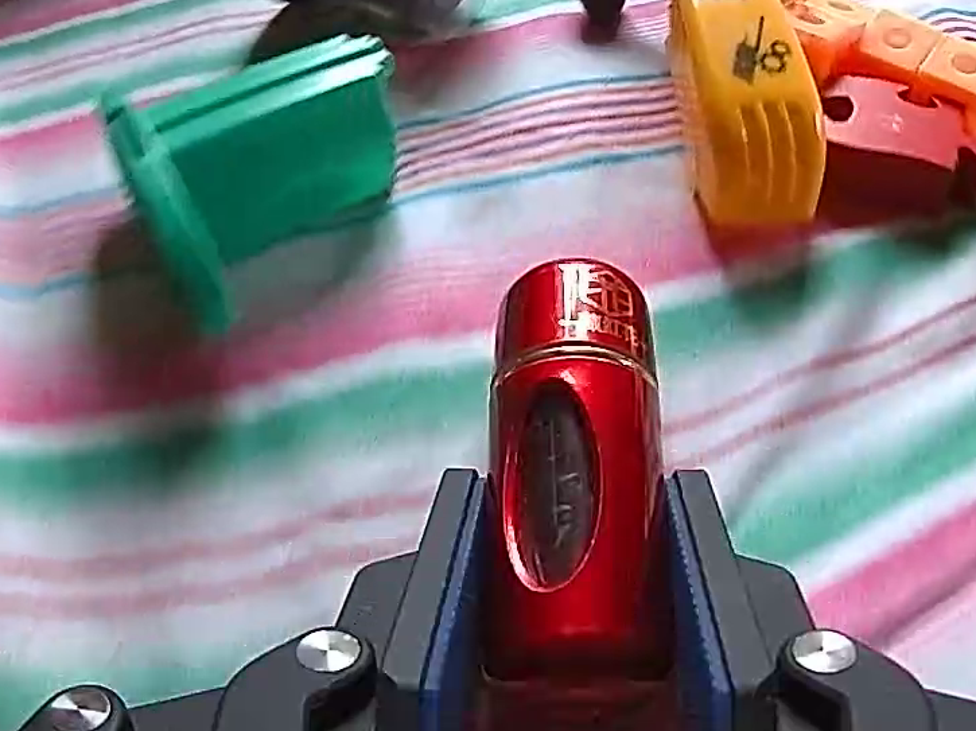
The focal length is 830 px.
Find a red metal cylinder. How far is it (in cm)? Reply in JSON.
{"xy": [579, 611], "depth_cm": 9.3}
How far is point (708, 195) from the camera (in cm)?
17.1
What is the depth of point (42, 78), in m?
0.220
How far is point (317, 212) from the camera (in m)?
0.170
